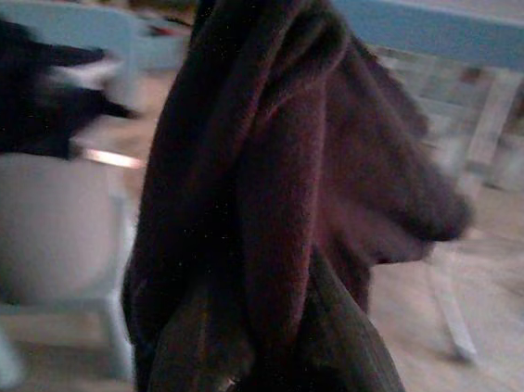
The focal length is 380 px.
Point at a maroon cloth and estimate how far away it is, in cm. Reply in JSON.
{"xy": [286, 152], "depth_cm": 6.4}
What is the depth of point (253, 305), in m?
0.06
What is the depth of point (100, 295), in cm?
64.9
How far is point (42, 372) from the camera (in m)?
0.85
